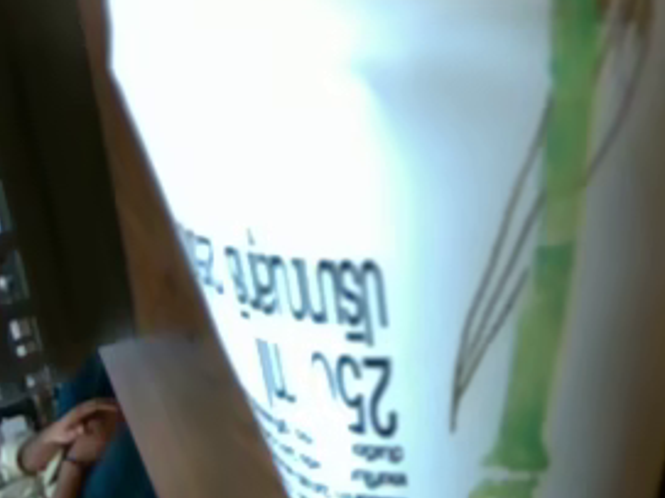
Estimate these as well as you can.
Between pixel (467, 423) and pixel (65, 175), which is nearer the lens? Answer in JSON.
Answer:
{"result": "pixel (467, 423)"}
Between pixel (3, 187) and pixel (207, 77), which is nearer the lens? Answer in JSON.
Answer:
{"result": "pixel (207, 77)"}
Between pixel (89, 209) and pixel (204, 361), which is nearer the lens? Answer in JSON.
Answer:
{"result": "pixel (204, 361)"}
